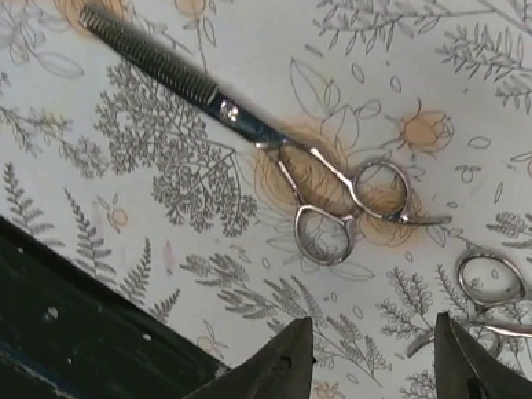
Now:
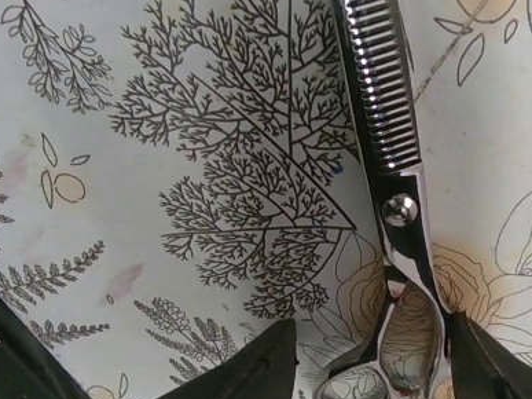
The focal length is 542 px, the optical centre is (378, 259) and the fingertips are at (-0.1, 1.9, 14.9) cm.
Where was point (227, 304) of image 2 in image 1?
[216, 238]
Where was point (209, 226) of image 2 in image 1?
[178, 196]
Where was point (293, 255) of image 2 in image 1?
[221, 186]
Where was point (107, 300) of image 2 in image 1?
[169, 273]
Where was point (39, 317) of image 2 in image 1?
[150, 303]
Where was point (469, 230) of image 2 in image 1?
[283, 110]
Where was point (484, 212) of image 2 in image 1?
[280, 95]
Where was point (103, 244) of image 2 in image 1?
[148, 238]
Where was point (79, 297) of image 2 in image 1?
[158, 279]
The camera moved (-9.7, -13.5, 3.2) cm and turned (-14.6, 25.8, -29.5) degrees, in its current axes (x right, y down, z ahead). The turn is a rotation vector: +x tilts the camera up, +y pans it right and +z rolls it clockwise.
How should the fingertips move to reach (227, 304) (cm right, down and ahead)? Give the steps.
In image 1: (216, 238)
Lens distortion: small
With the camera's turn undone = (216, 238) rotated by (14.6, -25.8, 29.5) degrees = (-41, -115)
Shift in y = -115 - 304 = -419 px
Pixels from centre = -115 - 259 = -374 px
Depth = (focal length * move down - pixels from centre * move ahead) / shift = (542 * (-13.5) - (-374) * 3.2) / (-419) = (-7317 - (-1196.8)) / (-419) = -6120.2 / (-419) = 14.6 cm
Right of the camera = (x - centre x) * depth / focal length = (227 - 378) * 14.6 / 542 = -4.1 cm
Down from the camera = (y - centre y) * depth / focal length = (304 - 259) * 14.6 / 542 = 1.2 cm
Offset = (right, down, depth) - fingertips = (-4.1, 1.2, 14.6) - (-0.1, 1.9, 14.9) = (-4.0, -0.7, -0.3) cm
Would the fingertips close on that exact spot? maybe
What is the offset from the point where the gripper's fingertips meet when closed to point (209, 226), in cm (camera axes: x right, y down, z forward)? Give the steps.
In image 1: (178, 196)
Lens distortion: small
With the camera's turn undone = (178, 196) rotated by (14.6, -25.8, 29.5) degrees = (-78, -213)
Shift in y = -213 - 226 = -439 px
Pixels from centre = -213 - 259 = -472 px
Depth = (focal length * move down - pixels from centre * move ahead) / shift = (542 * (-13.5) - (-472) * 3.2) / (-439) = (-7317 - (-1510.4)) / (-439) = -5806.6 / (-439) = 13.2 cm
Right of the camera = (x - centre x) * depth / focal length = (209 - 378) * 13.2 / 542 = -4.1 cm
Down from the camera = (y - centre y) * depth / focal length = (226 - 259) * 13.2 / 542 = -0.8 cm
Offset = (right, down, depth) - fingertips = (-4.1, -0.8, 13.2) - (-0.1, 1.9, 14.9) = (-4.0, -2.7, -1.7) cm
Would the fingertips close on that exact spot? no
